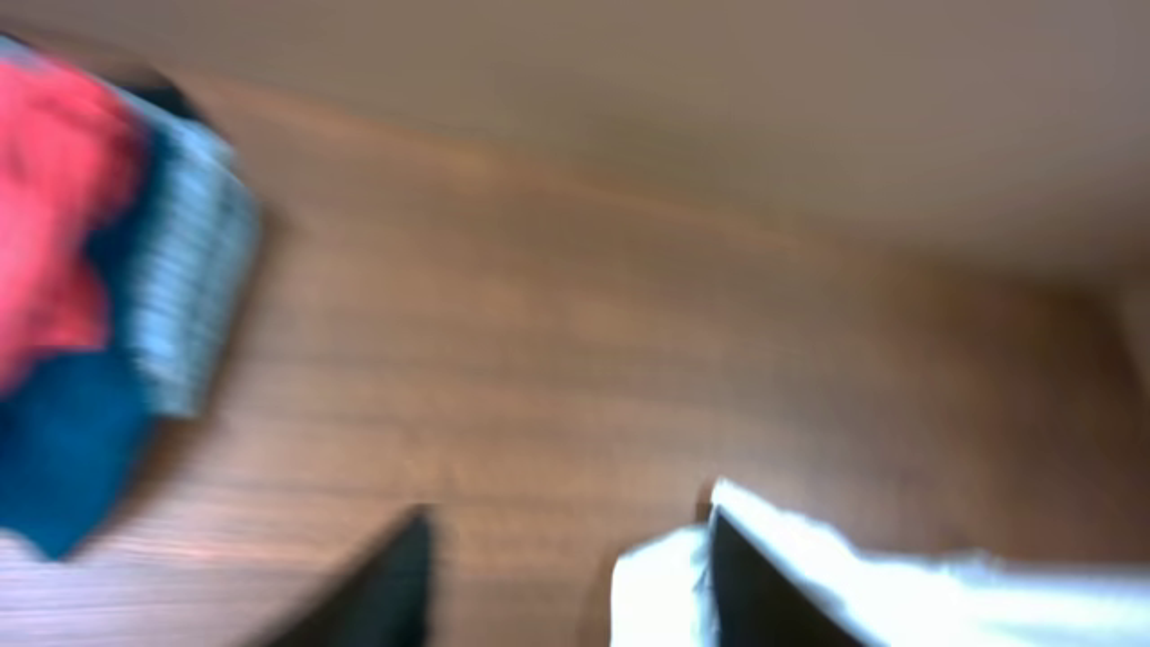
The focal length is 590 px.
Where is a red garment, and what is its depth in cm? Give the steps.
Position in the image: (69, 135)
Opposite edges: (70, 67), (70, 347)
Apparent span = 347 − 67 = 280 px
Real span ≈ 15.5 cm
Distance = focal length × real span ÷ apparent span = 590 × 15.5 ÷ 280 = 32.7 cm
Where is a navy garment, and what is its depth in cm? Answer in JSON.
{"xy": [78, 423], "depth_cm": 32.2}
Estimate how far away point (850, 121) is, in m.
0.522
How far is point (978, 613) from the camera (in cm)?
55.5
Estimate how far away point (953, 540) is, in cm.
57.9
